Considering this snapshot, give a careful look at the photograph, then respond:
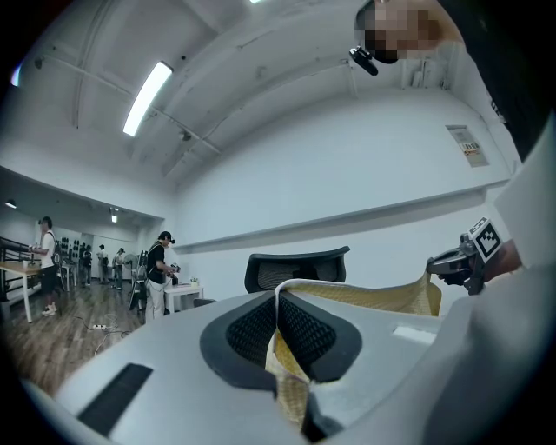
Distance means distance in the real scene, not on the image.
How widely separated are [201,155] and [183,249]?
6.475 ft

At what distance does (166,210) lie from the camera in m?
2.527

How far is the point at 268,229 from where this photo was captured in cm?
136.9

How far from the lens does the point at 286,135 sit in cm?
147.2

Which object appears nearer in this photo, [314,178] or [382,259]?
[382,259]

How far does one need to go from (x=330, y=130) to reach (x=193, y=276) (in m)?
3.115

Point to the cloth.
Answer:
(366, 295)

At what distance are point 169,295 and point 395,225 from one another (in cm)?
272.9

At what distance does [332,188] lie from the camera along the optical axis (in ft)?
3.669

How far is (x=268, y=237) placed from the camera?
1.466m

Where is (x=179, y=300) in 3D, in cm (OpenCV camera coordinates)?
(-219.1, 171.6, 225.8)

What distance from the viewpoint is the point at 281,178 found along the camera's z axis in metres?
1.399

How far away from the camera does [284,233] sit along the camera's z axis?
1374 millimetres

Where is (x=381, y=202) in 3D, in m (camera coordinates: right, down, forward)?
(0.841, -0.165, 0.898)

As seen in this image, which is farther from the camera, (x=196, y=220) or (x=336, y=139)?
(x=196, y=220)

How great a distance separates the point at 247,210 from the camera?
1.555 meters

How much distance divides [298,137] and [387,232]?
53.45 inches

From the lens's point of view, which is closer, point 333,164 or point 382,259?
point 382,259
